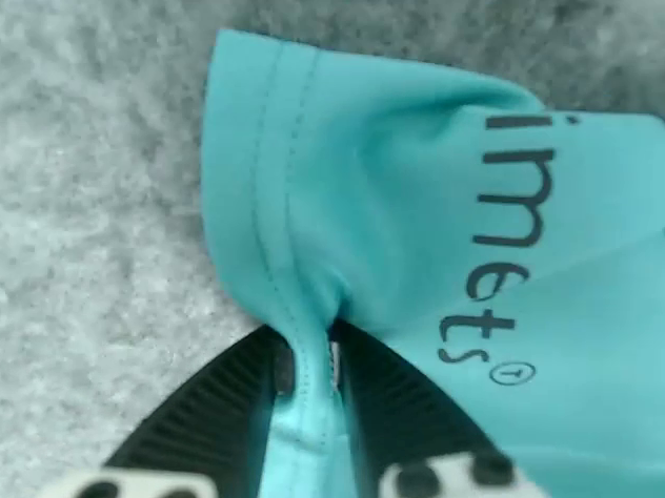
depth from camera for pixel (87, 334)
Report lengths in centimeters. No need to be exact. 13 centimeters.
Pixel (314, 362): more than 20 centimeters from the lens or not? No.
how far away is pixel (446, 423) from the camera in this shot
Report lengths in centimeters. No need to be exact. 9 centimeters.
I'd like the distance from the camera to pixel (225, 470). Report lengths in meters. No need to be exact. 0.08 meters.
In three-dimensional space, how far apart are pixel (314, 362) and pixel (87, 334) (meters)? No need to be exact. 0.06 meters.
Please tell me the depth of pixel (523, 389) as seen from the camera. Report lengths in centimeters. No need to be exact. 14 centimeters.
